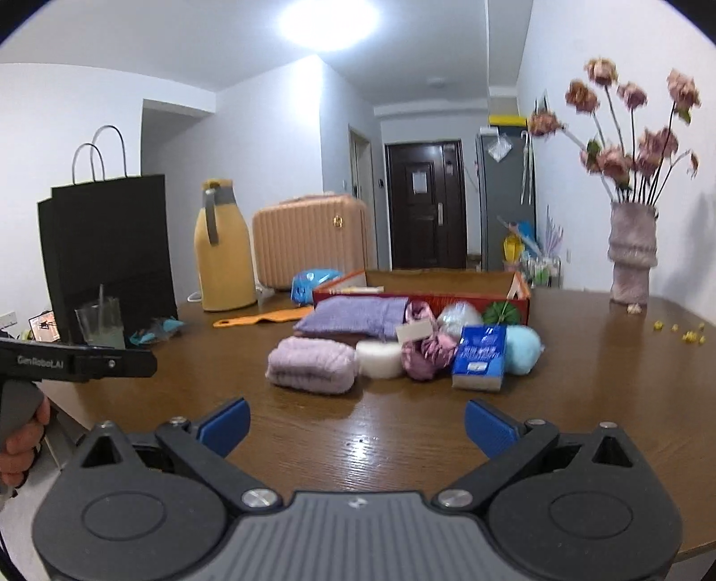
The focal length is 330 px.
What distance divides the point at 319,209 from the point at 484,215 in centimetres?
265.2

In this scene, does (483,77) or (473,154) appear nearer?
(483,77)

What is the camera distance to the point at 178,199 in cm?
345.8

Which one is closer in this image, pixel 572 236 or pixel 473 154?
pixel 572 236

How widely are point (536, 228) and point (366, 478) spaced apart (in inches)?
124.77

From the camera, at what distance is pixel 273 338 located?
52.6 cm

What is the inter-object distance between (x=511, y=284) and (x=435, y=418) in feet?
1.377

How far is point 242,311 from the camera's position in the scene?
2.361 ft

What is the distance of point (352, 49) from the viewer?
2452 mm

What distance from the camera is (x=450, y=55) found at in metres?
2.515

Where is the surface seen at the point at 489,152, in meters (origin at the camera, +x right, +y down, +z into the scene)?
(1.252, -1.636, 2.723)

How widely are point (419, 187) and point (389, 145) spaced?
2.711 ft

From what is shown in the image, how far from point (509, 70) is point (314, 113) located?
6.800 ft

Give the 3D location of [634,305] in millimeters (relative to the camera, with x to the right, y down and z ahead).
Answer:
(580, -35, 522)

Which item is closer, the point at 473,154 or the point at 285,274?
the point at 285,274

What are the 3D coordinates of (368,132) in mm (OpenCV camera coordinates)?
(117, -2595, 4011)

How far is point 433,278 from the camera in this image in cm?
65.6

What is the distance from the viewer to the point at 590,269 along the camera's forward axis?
4.493 ft

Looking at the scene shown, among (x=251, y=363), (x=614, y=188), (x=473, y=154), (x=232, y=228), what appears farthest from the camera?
(x=473, y=154)

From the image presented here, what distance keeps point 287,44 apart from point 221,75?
2.810ft

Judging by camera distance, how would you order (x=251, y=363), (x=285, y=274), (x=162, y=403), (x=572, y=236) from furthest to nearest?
(x=572, y=236) → (x=285, y=274) → (x=251, y=363) → (x=162, y=403)

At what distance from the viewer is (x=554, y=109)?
61.49 inches

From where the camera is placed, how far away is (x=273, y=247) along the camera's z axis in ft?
2.772
